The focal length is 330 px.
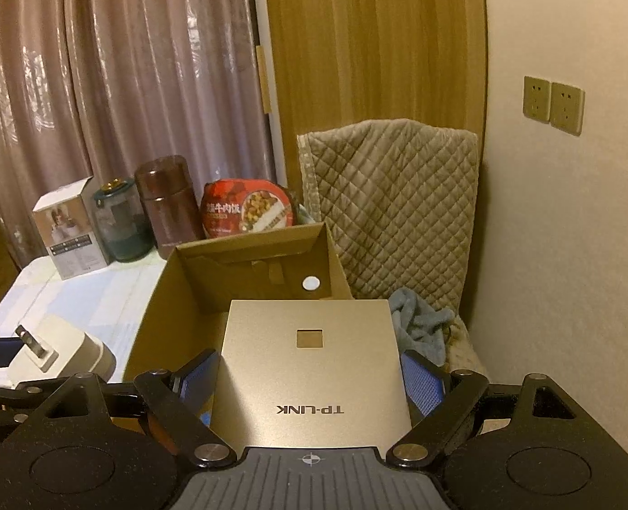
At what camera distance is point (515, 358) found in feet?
2.423

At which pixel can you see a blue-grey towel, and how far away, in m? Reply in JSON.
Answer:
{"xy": [420, 323], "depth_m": 0.731}

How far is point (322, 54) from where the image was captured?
607 millimetres

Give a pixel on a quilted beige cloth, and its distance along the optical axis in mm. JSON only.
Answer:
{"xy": [398, 210], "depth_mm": 739}

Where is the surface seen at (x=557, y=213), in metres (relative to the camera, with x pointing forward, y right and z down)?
(0.553, 0.489, -0.090)

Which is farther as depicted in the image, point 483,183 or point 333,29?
point 483,183

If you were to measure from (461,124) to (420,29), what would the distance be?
25.0 cm

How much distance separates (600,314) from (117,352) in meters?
0.835

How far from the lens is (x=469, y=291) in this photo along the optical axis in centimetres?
95.7

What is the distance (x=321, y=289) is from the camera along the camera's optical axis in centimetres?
50.6

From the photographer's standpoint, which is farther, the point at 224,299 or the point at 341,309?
the point at 224,299

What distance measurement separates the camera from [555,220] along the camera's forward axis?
0.561 metres

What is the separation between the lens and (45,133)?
1.208 m

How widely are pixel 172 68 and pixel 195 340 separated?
1304 mm

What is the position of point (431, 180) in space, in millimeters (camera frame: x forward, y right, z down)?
(716, 261, -169)

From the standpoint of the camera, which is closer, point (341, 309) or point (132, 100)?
point (341, 309)

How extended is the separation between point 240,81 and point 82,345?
4.826 ft

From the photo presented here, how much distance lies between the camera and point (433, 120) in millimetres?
711

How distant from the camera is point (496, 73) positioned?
2.074ft
